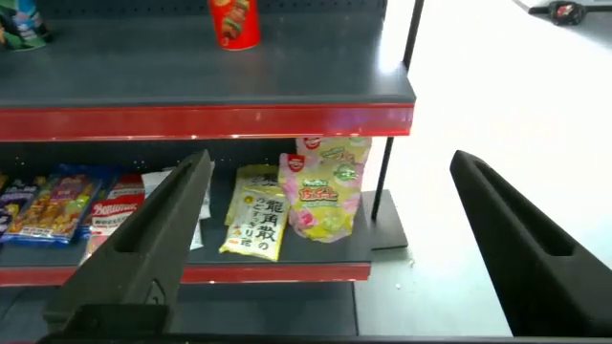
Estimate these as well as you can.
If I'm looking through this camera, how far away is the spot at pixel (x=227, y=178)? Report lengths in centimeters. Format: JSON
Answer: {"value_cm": 85.6}
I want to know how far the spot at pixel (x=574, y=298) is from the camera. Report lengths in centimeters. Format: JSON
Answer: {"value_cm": 6.7}
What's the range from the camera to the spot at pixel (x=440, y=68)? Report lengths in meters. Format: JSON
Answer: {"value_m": 2.153}
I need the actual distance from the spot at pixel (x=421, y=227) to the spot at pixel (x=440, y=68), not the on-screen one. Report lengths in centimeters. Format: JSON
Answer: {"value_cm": 132.6}
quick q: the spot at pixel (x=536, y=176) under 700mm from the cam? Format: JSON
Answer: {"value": false}
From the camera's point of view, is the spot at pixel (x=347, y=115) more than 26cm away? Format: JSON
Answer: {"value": true}
